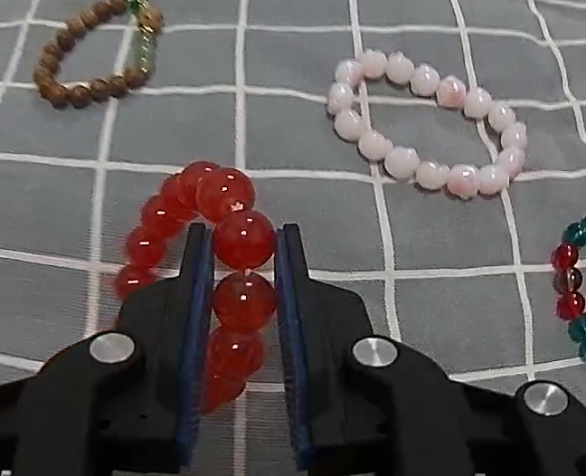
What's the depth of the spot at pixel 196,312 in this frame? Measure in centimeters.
Seen from the camera, the spot at pixel 196,312 lies at a depth of 9.1 cm.
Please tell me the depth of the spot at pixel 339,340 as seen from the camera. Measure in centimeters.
In camera coordinates, the spot at pixel 339,340 has a depth of 8.8 cm.
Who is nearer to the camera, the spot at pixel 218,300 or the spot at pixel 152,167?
Comparing the spot at pixel 218,300 with the spot at pixel 152,167, the nearer to the camera is the spot at pixel 218,300.
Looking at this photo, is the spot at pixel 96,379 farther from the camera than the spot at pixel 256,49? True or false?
False.
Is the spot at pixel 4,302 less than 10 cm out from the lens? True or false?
False.
